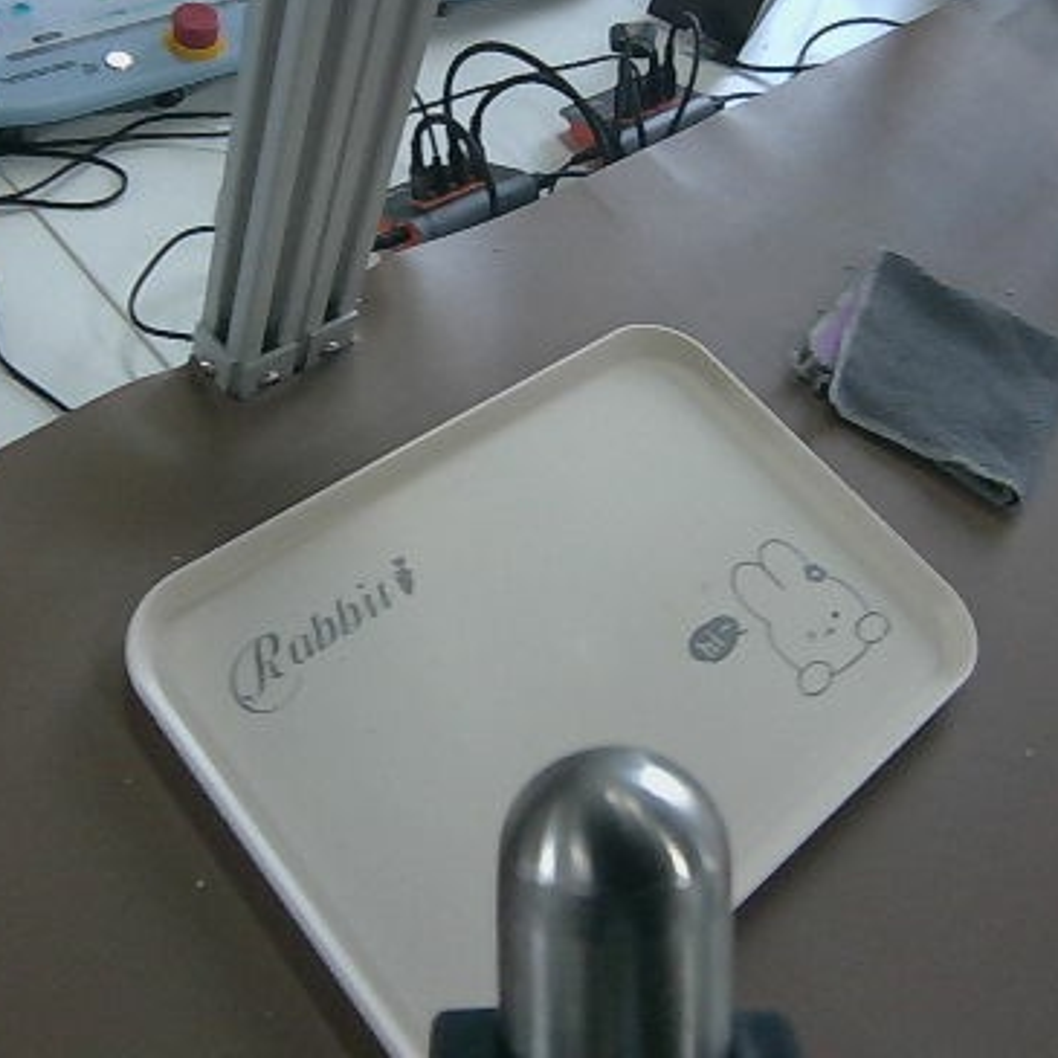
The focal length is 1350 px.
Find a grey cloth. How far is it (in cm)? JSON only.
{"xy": [926, 363], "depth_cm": 68.6}
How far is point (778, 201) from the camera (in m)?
0.755
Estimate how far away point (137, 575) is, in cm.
50.8
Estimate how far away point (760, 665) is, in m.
0.552
